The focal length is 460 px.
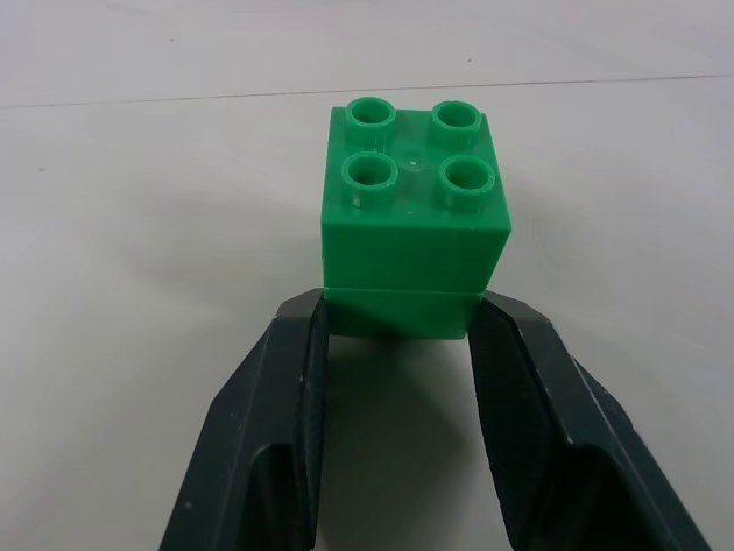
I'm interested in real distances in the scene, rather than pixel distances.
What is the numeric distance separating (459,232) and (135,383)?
0.07 meters

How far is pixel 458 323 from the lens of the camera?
98 millimetres

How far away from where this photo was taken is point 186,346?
9.8cm

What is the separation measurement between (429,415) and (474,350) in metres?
0.02

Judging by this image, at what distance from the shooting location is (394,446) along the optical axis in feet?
0.28

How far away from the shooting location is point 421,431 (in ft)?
0.29

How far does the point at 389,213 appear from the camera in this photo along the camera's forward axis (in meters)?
0.08

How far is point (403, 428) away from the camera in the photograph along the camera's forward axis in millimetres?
89

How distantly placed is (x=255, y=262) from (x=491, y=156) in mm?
57

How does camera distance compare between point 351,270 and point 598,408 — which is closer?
point 598,408

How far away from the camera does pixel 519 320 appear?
79 millimetres

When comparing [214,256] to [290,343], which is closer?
[290,343]

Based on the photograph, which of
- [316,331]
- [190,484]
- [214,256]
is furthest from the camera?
[214,256]

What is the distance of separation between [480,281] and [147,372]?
0.232 ft

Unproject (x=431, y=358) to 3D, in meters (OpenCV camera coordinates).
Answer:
(0.013, 0.017, 0.096)

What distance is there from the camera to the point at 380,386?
0.09 metres

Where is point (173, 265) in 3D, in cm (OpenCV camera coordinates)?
(-4.8, -0.3, 11.2)

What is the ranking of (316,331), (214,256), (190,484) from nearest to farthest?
(190,484) < (316,331) < (214,256)

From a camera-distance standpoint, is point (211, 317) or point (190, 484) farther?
point (211, 317)

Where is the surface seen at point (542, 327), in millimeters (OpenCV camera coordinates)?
(30, 9, 77)

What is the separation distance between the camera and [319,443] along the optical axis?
80 millimetres

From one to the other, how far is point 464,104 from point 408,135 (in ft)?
0.04

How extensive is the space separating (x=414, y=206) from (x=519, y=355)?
30 millimetres
